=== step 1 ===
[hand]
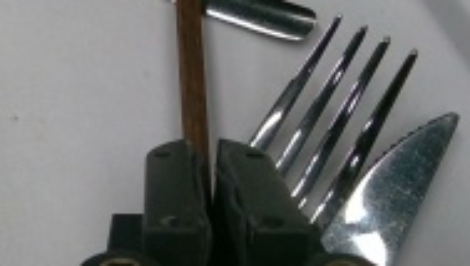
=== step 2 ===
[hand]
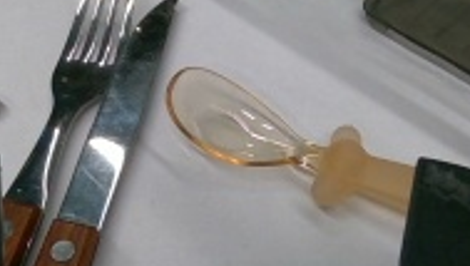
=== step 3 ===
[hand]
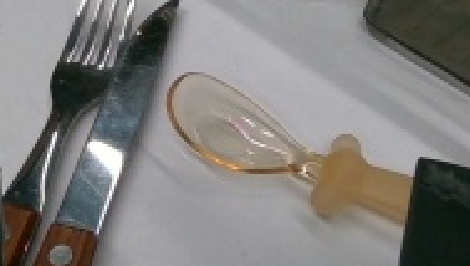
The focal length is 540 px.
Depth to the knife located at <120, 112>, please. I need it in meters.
0.168 m
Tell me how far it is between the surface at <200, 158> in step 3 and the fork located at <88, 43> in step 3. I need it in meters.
0.066 m
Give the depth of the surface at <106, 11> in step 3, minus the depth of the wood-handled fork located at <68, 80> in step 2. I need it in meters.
0.030 m
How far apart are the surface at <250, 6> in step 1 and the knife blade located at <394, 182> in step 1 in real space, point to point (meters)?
0.054 m
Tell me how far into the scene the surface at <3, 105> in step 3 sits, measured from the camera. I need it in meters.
0.171 m
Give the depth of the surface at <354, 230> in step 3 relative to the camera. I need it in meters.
0.158 m
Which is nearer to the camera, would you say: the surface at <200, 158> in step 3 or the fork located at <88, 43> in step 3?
The surface at <200, 158> in step 3
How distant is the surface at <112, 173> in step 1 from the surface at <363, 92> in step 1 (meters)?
0.061 m
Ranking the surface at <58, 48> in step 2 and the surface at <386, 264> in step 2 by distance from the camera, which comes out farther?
The surface at <58, 48> in step 2
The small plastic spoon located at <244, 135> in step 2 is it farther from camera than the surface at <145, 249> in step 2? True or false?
True
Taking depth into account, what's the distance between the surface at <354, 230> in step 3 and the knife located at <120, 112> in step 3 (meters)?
0.077 m
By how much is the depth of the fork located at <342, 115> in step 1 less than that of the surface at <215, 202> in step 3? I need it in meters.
0.030 m
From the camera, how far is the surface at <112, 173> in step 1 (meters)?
0.116 m
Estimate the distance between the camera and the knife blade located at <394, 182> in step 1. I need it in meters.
0.117 m
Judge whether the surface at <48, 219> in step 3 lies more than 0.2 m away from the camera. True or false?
False
